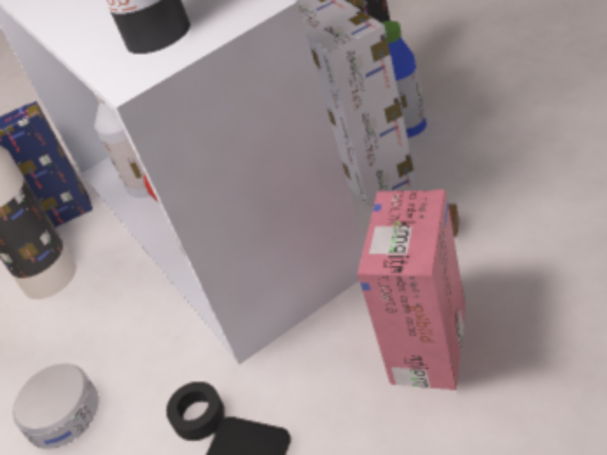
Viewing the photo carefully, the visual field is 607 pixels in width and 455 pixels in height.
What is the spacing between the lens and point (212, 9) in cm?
64.4

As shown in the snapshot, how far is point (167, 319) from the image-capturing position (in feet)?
2.78

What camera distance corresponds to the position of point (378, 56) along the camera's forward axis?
2.593ft

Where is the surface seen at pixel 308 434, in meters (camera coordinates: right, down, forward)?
(0.003, 0.187, 0.704)

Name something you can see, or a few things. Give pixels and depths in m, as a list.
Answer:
- box (41,161): 0.959 m

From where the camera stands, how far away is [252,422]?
0.72 meters

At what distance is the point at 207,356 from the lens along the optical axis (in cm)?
79.7

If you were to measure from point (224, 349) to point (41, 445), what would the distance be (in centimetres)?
20.9

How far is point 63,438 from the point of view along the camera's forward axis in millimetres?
743

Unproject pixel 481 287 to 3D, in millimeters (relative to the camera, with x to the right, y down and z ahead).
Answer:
(174, 58, 781)

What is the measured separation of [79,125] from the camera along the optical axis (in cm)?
105.5

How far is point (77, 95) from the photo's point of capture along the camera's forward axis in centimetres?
103.1
